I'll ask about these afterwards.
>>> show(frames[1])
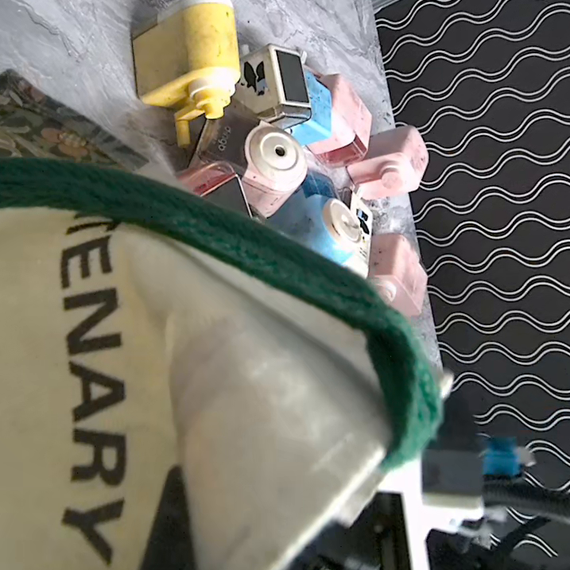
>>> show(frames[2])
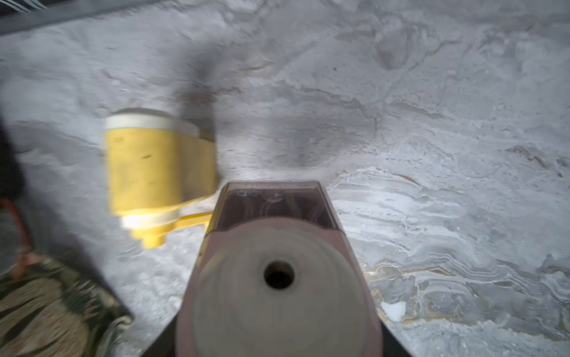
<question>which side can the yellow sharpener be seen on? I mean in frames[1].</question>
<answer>left</answer>
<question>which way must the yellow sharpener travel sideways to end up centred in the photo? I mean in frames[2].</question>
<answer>right</answer>
